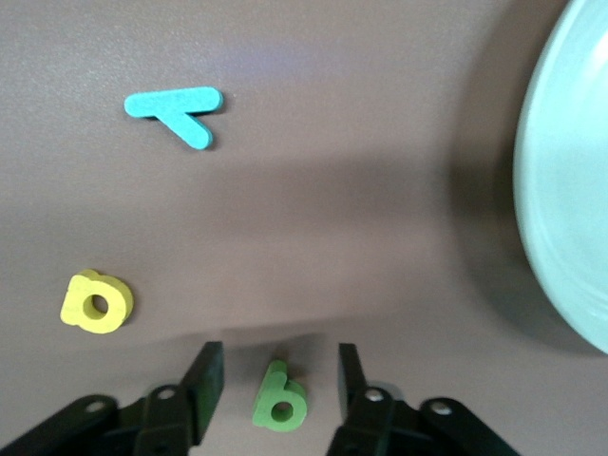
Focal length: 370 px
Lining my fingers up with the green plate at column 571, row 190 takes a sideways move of 12.4 centimetres to the right.
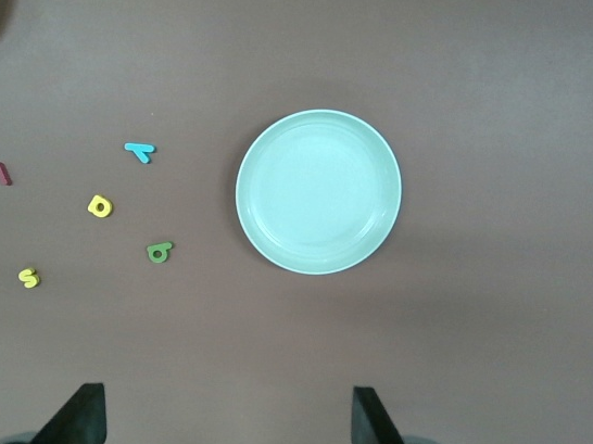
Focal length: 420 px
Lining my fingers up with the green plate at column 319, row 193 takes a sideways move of 8.9 centimetres to the right.
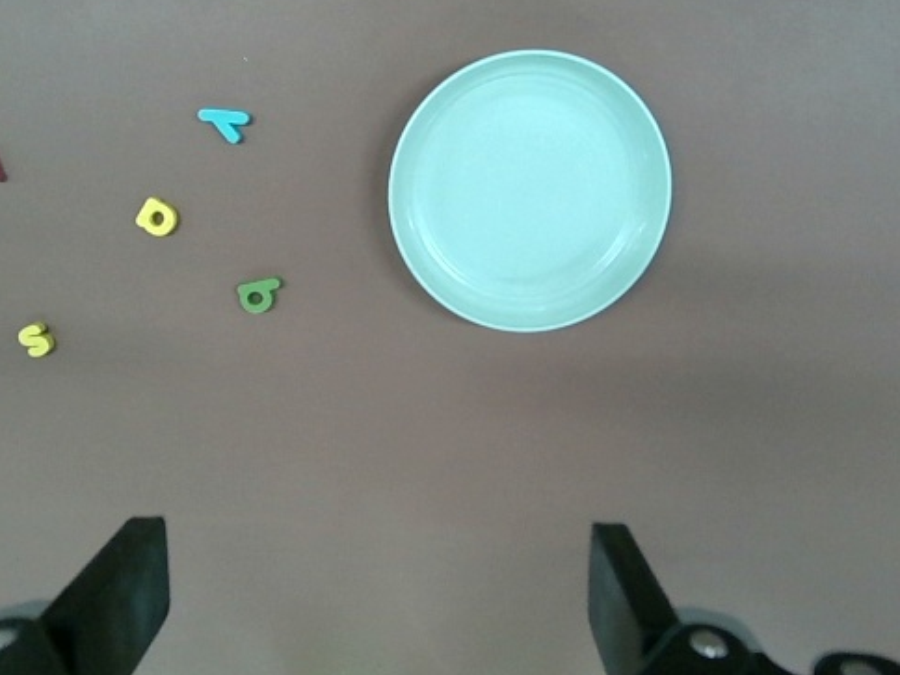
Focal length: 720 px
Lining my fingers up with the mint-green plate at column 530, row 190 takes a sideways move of 8.6 centimetres to the right.
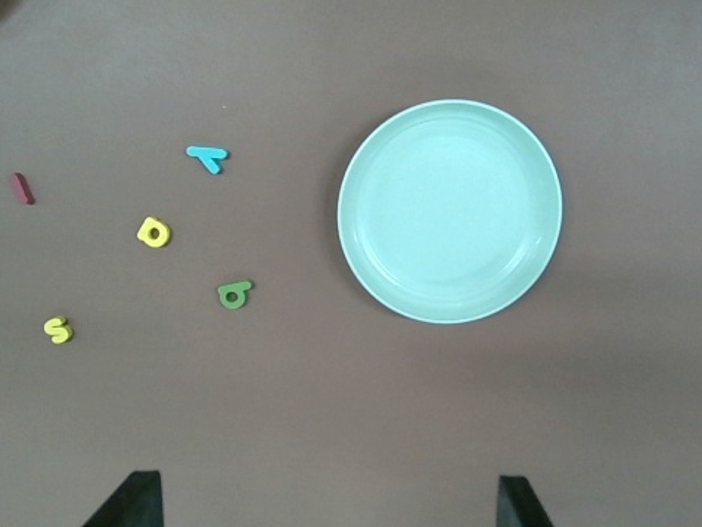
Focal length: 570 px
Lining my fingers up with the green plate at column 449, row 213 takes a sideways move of 8.5 centimetres to the right.
